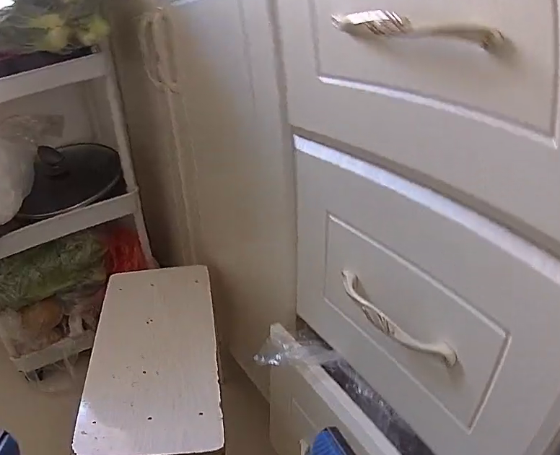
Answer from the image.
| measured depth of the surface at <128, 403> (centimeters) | 45.3 |
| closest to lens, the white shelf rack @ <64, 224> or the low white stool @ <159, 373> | low white stool |
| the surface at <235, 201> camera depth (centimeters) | 60.6 |
